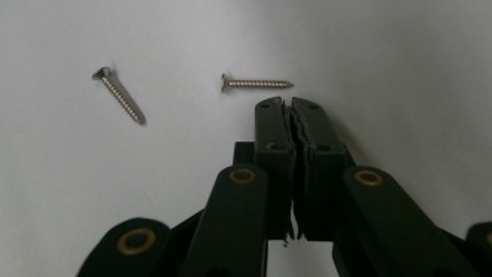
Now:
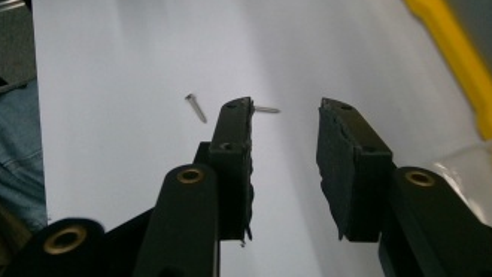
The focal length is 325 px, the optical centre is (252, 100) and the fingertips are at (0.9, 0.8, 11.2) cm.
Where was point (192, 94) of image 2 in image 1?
[107, 68]
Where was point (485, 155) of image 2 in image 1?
out of view
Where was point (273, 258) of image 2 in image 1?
out of view
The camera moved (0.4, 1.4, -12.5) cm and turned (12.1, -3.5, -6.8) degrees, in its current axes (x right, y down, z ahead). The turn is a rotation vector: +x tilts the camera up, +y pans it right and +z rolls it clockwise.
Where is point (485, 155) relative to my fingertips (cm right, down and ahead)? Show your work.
Match in image 1: out of view, so can't triangulate
Depth by eye ≈ 20.6 cm
Right of the camera ≈ 15.0 cm
Down from the camera ≈ 3.5 cm
From the fingertips = (right, down, depth) - fingertips = (15.0, 3.5, 20.6) - (0.9, 0.8, 11.2) = (14.1, 2.7, 9.4) cm
Would the fingertips close on that exact spot? no
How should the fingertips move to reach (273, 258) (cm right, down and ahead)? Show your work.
Match in image 1: out of view, so can't triangulate
Depth by eye ≈ 20.1 cm
Right of the camera = (x - centre x) * depth / focal length = (273 - 252) * 20.1 / 325 = 1.3 cm
Down from the camera = (y - centre y) * depth / focal length = (258 - 100) * 20.1 / 325 = 9.8 cm
From the fingertips = (right, down, depth) - fingertips = (1.3, 9.8, 20.1) - (0.9, 0.8, 11.2) = (0.4, 9.0, 8.9) cm
Would the fingertips close on that exact spot? no
